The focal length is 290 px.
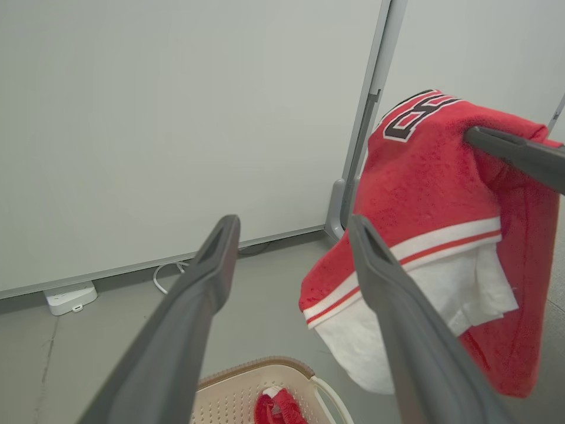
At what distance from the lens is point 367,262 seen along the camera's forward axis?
77 millimetres

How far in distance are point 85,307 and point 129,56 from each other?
1.836 ft

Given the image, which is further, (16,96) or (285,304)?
(285,304)

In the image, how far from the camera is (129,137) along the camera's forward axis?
0.56 m

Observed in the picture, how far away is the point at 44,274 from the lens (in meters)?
0.63

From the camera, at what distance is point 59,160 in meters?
0.53

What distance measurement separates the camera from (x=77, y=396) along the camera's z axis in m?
0.53

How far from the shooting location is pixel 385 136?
19.7 centimetres

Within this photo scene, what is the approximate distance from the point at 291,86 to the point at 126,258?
1.804 feet

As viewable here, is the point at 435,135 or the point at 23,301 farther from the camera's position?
the point at 23,301

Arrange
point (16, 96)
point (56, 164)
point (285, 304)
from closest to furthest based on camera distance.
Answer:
point (16, 96), point (56, 164), point (285, 304)

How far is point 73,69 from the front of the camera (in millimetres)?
472

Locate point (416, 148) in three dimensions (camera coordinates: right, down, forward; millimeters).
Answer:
(83, -40, 171)

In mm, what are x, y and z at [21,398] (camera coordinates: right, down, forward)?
(-457, 328, 512)

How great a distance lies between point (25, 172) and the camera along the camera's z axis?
51.9cm

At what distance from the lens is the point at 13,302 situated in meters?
0.68

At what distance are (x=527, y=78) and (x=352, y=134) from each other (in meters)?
0.77

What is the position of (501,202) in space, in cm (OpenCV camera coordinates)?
(13.2, -0.6, 16.2)

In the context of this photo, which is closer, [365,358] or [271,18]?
[365,358]

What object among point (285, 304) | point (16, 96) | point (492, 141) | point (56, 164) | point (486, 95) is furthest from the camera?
point (486, 95)

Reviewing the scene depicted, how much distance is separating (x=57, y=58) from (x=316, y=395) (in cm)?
65.6

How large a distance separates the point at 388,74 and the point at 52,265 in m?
0.91

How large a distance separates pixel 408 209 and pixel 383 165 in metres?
0.04
